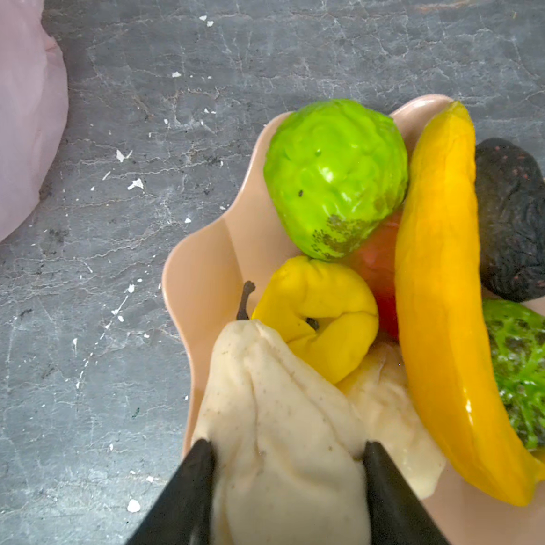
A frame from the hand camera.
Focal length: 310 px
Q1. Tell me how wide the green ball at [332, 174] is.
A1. approx. 67 mm

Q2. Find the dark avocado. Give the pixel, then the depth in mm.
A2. [512, 223], 159 mm

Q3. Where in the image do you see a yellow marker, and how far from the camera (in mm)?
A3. no yellow marker visible

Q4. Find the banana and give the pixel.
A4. [439, 287]

